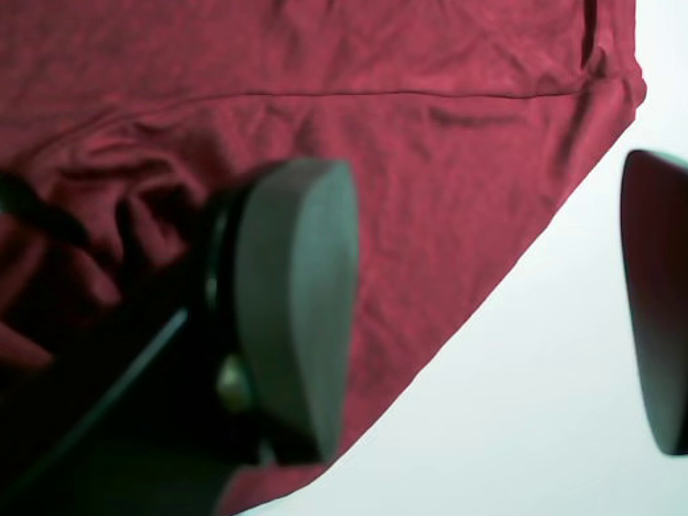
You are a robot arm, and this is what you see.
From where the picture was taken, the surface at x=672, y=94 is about 16.3 inches away.
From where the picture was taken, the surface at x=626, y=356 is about 15.2 inches away.
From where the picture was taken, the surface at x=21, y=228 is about 9.2 inches away.
